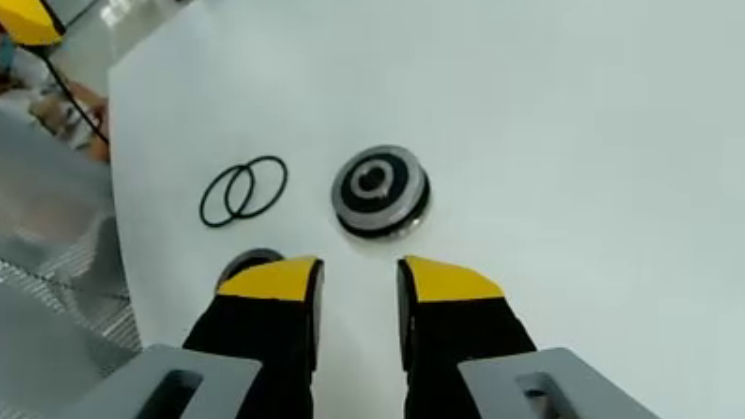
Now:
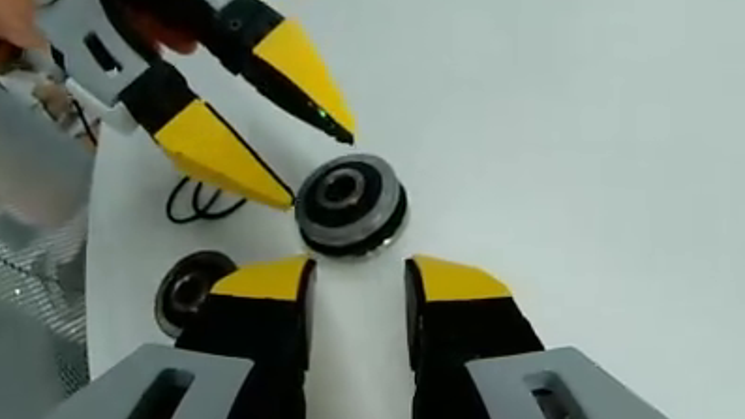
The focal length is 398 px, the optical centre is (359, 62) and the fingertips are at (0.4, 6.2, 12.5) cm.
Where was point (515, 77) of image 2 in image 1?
[511, 63]
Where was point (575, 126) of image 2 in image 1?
[569, 106]
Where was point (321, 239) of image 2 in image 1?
[358, 224]
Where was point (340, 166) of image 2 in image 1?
[370, 157]
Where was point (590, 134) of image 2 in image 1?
[583, 112]
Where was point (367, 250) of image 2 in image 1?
[401, 231]
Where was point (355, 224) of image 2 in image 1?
[387, 209]
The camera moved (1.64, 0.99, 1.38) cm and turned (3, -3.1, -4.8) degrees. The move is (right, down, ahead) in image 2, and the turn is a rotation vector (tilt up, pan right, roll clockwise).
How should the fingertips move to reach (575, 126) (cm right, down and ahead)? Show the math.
Same point in image 1: (569, 106)
Lens distortion: too large to triangulate
Estimated depth ≈ 15.1 cm
Right of the camera ≈ 9.2 cm
Down from the camera ≈ 2.7 cm
Offset = (right, down, depth) - fingertips = (9.2, 2.7, 15.1) - (0.4, 6.2, 12.5) = (8.8, -3.5, 2.6) cm
Between the fingers? no
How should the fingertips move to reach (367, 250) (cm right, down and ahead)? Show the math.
Same point in image 1: (401, 231)
Lens distortion: noticeable, but triangulation still works here
Corrected for the turn = (401, 231) rotated by (-3, 3.1, 4.8) degrees = (409, 261)
Shift in x = 409 - 367 = 42 px
Pixels from centre = 409 - 359 = 50 px
Depth = (focal length × move right - pixels from centre × move ahead) / shift = (398 × 1.64 - 50 × 1.38) / 42 = (652.72 - 69) / 42 = 583.72 / 42 = 13.9 cm
Right of the camera ≈ 0.3 cm
Down from the camera ≈ 7.1 cm
Offset = (right, down, depth) - fingertips = (0.3, 7.1, 13.9) - (0.4, 6.2, 12.5) = (-0.1, 0.9, 1.4) cm
Between the fingers? maybe
